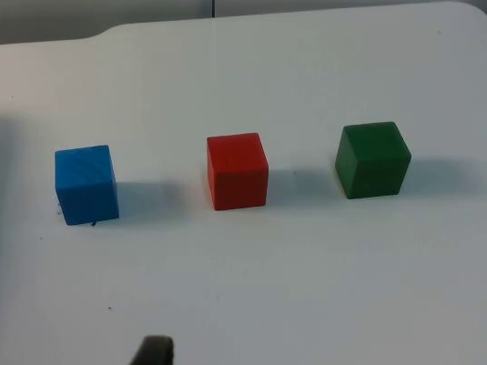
If the image were rotated 180 degrees, which side would the green cube at pixel (374, 157) be on, right or left?
[A] left
[B] right

A

From the camera's view, does putting your hand on the left side of the green cube at pixel (374, 157) and pushing move the green cube at pixel (374, 157) toward the blue cube at pixel (85, 182)?
[A] yes
[B] no

B

